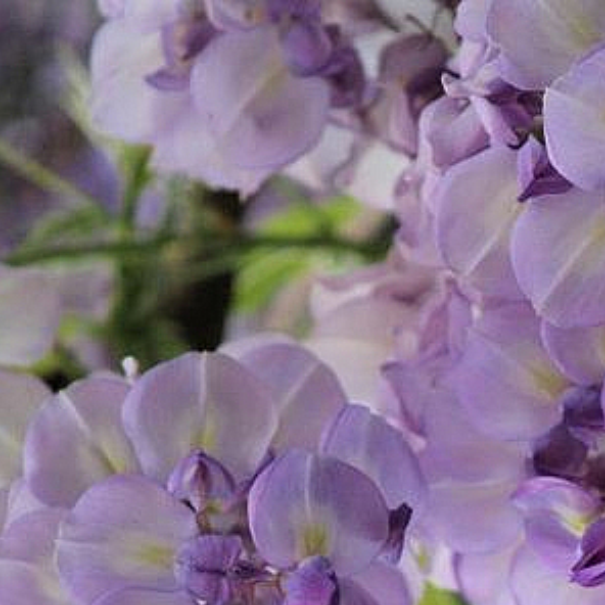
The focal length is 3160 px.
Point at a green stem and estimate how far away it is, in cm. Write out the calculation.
Location: (193, 244)
Edge pixels: (9, 256), (377, 244)
Size in the image = sqrt((377 - 9)**2 + (256 - 244)**2) = 368 px
Actual size ~ 7.6 cm
Depth = focal length * actual size / size in the image = 3160 * 7.6 / 368 = 65.3 cm
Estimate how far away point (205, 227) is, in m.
0.695
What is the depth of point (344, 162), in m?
0.601
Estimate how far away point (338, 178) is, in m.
0.604
